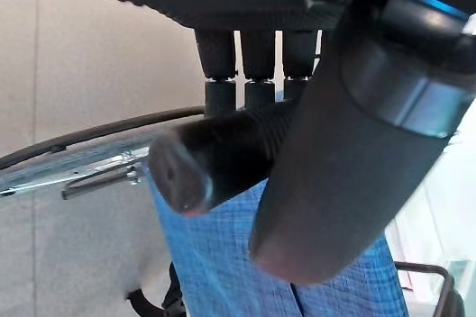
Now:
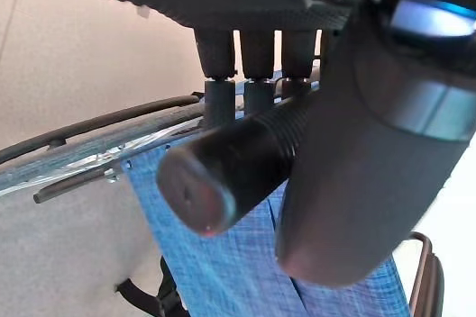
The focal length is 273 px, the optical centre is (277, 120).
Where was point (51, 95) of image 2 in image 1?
[88, 98]
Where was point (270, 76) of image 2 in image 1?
on the gripper
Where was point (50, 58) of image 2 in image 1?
[80, 62]
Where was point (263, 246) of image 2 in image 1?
hidden
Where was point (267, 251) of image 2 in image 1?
hidden
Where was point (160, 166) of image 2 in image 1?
on the gripper
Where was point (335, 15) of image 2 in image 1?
on the gripper
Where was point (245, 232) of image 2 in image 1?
hidden
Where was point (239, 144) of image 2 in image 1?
on the gripper
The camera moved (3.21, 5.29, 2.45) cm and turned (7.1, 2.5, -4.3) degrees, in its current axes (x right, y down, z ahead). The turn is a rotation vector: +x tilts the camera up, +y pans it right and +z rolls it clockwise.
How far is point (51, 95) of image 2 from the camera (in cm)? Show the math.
Same point in image 1: (88, 98)
Lens distortion: small
Without the rotation = (88, 98) rotated by (-7.1, -2.5, 4.3) degrees = (72, 117)
Shift in y = 117 − 95 = 22 px
Pixels from centre = 117 − 120 = -3 px
Depth = (focal length × move down − pixels from centre × move ahead) / shift = (273 × 5.29 − (-3) × 2.45) / 22 = (1444.17 − (-7.35)) / 22 = 1451.52 / 22 = 66.0 cm
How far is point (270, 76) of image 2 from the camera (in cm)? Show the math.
Same point in image 1: it moves with the camera, so can't triangulate
Estimated depth ≈ 14.6 cm
